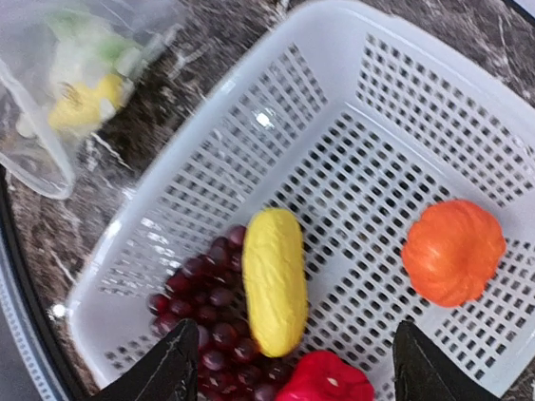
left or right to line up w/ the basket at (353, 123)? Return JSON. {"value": "right"}
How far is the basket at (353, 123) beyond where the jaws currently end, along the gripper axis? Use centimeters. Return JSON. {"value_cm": 22.5}
